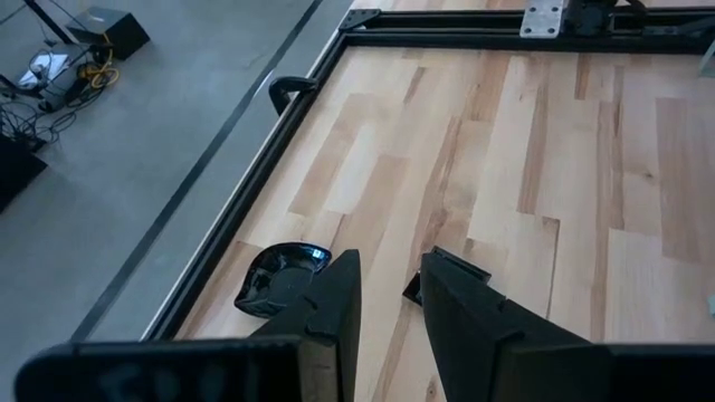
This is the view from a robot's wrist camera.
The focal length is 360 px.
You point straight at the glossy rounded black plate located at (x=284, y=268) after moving 94 millimeters to the left and 144 millimeters down.
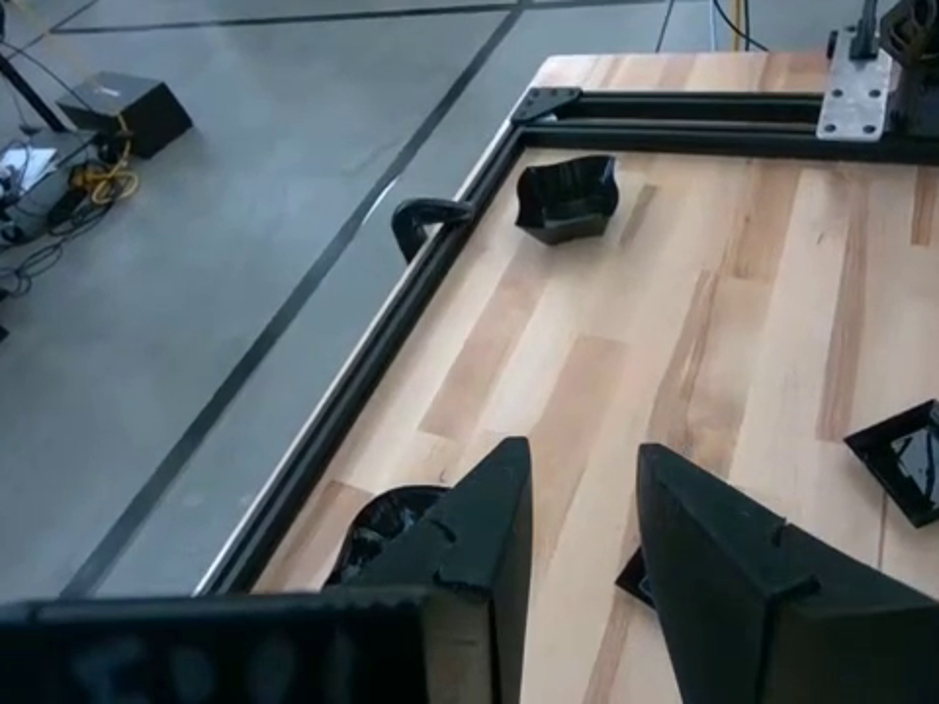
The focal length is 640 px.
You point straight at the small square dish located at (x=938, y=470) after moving 219 millimeters to the right and 126 millimeters down.
